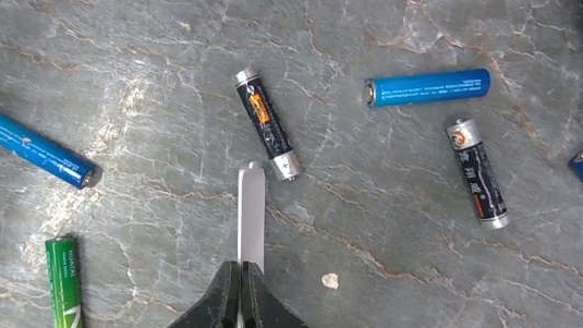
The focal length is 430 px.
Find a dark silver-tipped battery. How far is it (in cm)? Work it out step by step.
Pixel: (250, 85)
Endpoints: (242, 71), (292, 178)
Apparent size = sqrt((292 - 242)^2 + (178 - 71)^2) = 118 px
Physical size: about 4.2 cm
Distance from the camera = focal length * physical size / apparent size = 430 * 4.2 / 118 = 15.3 cm
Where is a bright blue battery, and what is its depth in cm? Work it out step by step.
Pixel: (39, 150)
Endpoints: (30, 162), (43, 137)
Apparent size = sqrt((43 - 30)^2 + (162 - 137)^2) = 28 px
Physical size: about 1.0 cm
Distance from the camera = focal length * physical size / apparent size = 430 * 1.0 / 28 = 15.4 cm
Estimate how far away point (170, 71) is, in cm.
16.0
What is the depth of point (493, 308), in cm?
17.2
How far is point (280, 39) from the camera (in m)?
0.158
